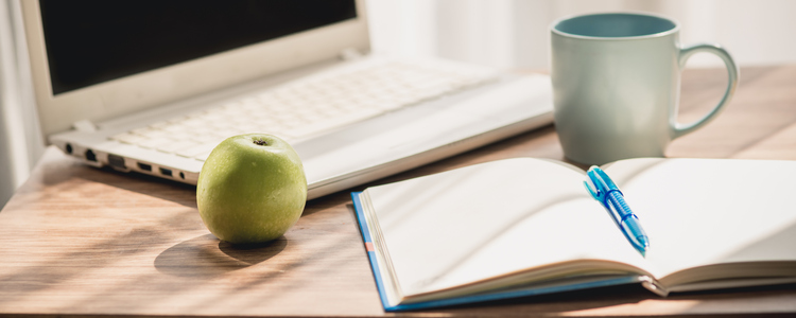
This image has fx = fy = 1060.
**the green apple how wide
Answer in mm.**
67

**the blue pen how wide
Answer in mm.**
12

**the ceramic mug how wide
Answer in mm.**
120

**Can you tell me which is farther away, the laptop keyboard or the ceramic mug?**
laptop keyboard

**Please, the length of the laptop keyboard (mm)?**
300

